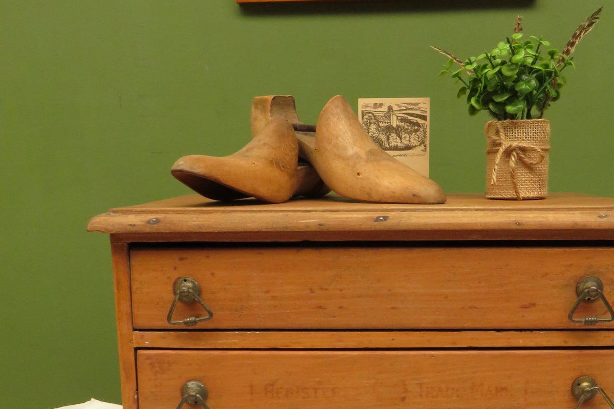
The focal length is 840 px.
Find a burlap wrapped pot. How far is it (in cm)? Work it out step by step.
Location: (517, 158)
Endpoints: (513, 197), (521, 118)
Apparent size = sqrt((521 - 513)**2 + (197 - 118)**2) = 79 px
Physical size ~ 6.9 cm
Depth = focal length * physical size / apparent size = 840 * 6.9 / 79 = 73.4 cm
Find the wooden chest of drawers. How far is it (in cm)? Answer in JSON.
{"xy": [389, 384], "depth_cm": 66.2}
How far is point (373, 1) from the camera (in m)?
0.877
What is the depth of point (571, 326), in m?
0.656
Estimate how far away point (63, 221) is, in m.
0.941
